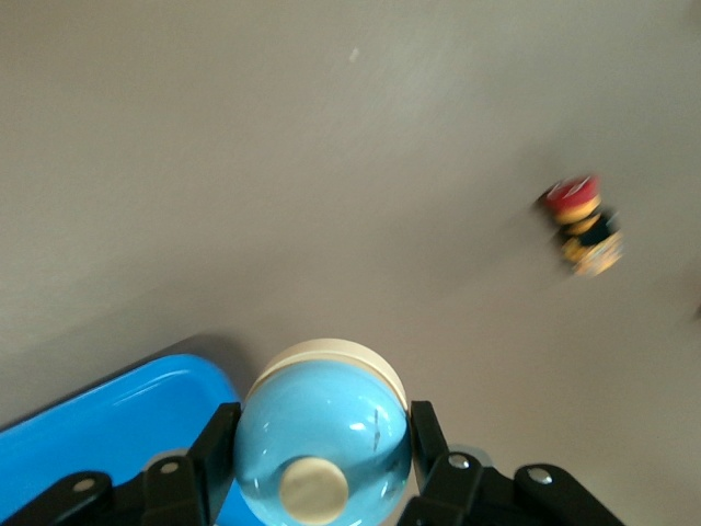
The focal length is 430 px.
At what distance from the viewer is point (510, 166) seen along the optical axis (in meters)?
0.354

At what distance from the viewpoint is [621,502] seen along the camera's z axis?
43.4 centimetres

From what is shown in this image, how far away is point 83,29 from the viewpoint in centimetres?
28.4

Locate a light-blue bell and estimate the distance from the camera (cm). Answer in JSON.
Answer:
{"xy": [323, 423], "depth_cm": 12.3}

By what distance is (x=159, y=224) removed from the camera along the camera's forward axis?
0.313 metres

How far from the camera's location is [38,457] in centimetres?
31.9

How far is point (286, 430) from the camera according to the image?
0.123 metres

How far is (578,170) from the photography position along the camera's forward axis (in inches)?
14.37

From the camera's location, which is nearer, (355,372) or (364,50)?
(355,372)

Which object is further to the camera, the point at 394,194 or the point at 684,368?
the point at 684,368

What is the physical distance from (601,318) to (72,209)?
452 mm

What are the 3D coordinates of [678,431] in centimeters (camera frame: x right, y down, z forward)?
(33.5, 17.1, 43.2)

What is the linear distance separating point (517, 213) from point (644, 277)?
0.148m

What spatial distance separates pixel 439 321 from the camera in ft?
1.199

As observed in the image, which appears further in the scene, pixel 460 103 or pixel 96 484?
pixel 460 103

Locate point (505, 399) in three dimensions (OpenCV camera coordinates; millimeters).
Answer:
(141, 124, 390)

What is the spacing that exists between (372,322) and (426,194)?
0.114 m

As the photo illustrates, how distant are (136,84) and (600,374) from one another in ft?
1.530
